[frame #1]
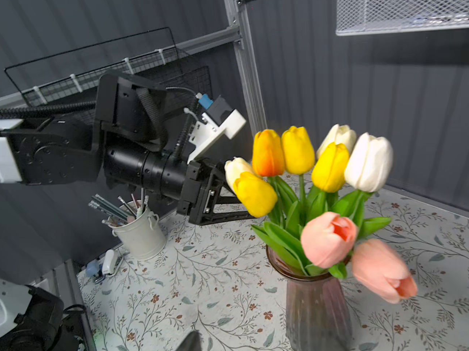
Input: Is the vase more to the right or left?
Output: right
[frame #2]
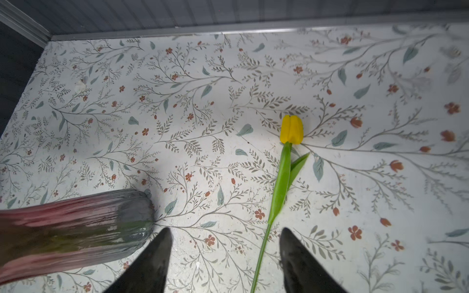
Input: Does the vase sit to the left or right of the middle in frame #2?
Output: left
